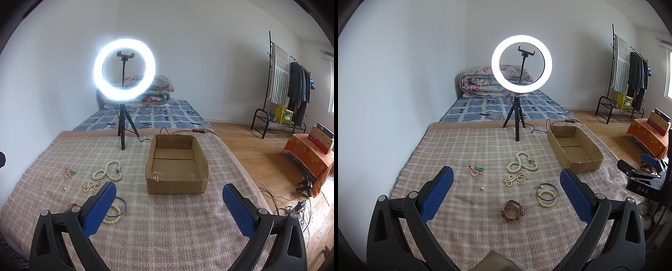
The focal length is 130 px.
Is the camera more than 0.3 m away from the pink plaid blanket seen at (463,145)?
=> Yes.
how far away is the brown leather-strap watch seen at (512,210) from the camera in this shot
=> The depth is 0.30 m.
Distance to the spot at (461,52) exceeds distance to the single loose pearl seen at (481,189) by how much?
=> Something like 0.92 m.
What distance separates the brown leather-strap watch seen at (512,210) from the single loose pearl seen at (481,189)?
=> The distance is about 0.11 m.
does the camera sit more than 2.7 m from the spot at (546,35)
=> No.
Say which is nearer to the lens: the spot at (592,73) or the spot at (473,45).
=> That's the spot at (473,45).
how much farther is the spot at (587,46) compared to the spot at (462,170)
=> Something like 1.00 m.
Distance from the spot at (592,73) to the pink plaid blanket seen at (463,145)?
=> Close to 2.23 m.
